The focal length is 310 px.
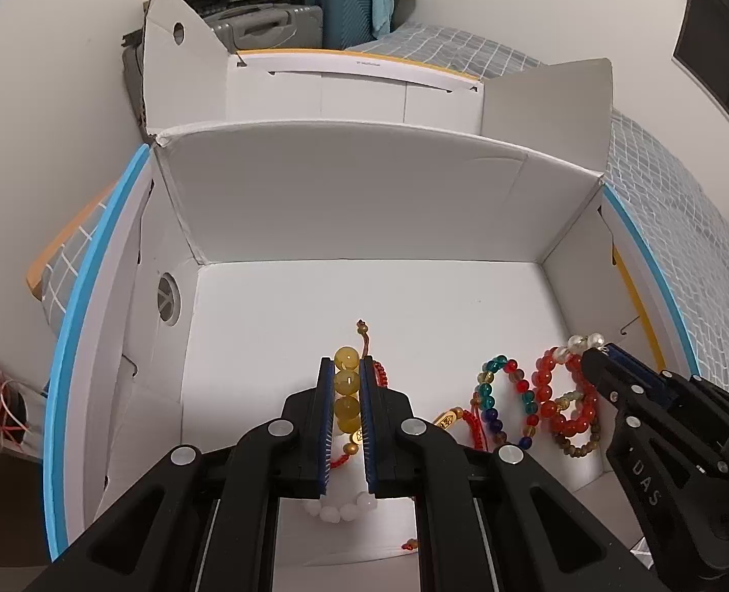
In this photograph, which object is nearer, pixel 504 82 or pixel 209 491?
pixel 209 491

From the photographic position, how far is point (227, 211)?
0.192 m

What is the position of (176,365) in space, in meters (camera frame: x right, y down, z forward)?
(-0.122, 0.046, 0.176)

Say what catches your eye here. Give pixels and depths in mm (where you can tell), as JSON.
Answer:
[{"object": "big white cardboard box", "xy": [358, 205], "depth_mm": 208}, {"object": "yellow round-bead bracelet", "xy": [348, 393]}]

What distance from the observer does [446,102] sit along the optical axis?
36.2cm

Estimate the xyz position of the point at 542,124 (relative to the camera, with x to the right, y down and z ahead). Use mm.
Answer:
(197, -185, 265)

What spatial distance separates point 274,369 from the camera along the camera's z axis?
201 millimetres

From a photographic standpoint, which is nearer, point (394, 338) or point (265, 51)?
point (394, 338)

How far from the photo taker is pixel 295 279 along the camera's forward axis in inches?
9.40

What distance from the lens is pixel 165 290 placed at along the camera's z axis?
0.556 ft

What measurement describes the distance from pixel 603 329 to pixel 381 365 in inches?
7.71

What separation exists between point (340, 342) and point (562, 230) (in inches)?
9.02

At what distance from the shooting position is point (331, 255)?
9.83 inches

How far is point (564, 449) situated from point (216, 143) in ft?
1.066

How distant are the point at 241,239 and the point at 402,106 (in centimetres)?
28.7

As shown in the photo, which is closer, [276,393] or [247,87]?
[276,393]

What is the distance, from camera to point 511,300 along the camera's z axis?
0.263 m

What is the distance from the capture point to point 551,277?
0.282 meters
